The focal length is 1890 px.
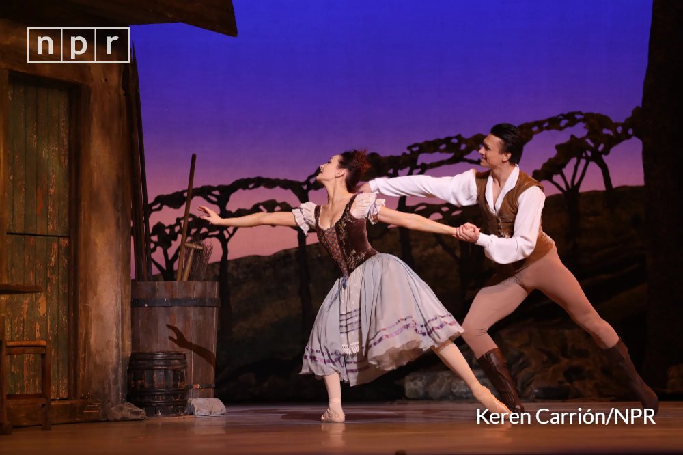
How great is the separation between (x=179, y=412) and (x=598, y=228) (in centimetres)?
909

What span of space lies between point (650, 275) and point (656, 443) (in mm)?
10364

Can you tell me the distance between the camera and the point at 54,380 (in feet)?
38.7

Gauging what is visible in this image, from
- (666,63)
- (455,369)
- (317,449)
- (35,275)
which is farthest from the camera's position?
(666,63)

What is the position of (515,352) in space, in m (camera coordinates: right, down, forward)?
(1.57, 1.12, 17.05)

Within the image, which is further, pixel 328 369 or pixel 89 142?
pixel 89 142

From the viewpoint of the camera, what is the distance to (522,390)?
54.0 feet

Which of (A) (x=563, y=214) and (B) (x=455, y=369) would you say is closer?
(B) (x=455, y=369)

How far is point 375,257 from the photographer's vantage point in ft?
34.3

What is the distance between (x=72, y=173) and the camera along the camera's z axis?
1220cm

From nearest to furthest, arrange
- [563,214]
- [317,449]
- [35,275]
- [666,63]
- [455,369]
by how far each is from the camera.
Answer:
1. [317,449]
2. [455,369]
3. [35,275]
4. [666,63]
5. [563,214]

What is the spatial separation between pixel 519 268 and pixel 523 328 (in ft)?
24.1

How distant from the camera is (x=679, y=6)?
17031 mm

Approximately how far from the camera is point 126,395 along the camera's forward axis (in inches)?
490

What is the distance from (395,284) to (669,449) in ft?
12.5

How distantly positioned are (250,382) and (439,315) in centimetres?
1089

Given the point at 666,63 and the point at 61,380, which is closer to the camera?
the point at 61,380

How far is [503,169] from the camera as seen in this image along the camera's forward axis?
418 inches

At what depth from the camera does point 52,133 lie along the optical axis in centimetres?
1208

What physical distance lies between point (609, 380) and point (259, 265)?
20.7ft

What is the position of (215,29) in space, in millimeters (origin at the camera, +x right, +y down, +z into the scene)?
(-876, -1374, 13156)

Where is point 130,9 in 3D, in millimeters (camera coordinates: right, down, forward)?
(-1350, -1394, 12094)

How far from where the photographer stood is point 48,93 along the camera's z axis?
1207 cm
